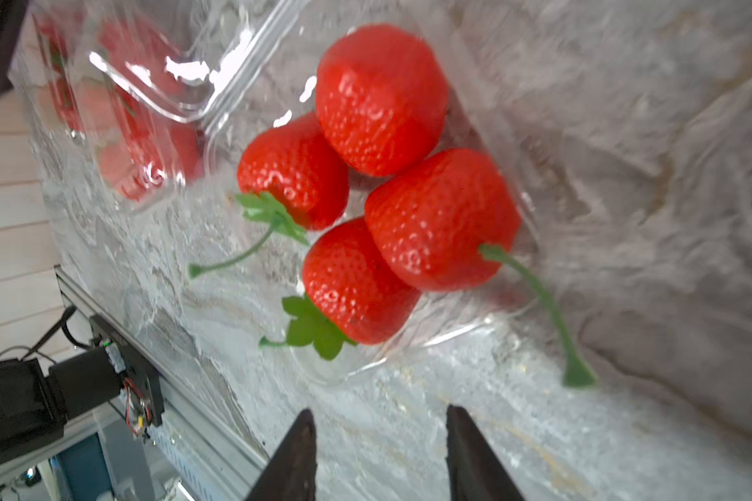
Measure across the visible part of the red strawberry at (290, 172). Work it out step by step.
Physical span ≈ 3.7 cm
Opposite edges: (265, 131), (324, 228)
Span in pixels = sqrt((324 - 265)^2 + (228 - 131)^2) = 114 px
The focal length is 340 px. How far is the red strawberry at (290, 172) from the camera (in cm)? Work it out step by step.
Distance from the camera = focal length * physical span / span in pixels = 340 * 3.7 / 114 = 11.0 cm
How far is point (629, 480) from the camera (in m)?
0.106
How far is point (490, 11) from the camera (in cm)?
10.1
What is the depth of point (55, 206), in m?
0.487
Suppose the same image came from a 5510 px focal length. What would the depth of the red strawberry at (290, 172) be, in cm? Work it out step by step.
Distance from the camera = focal length * physical span / span in pixels = 5510 * 3.7 / 114 = 178.8 cm
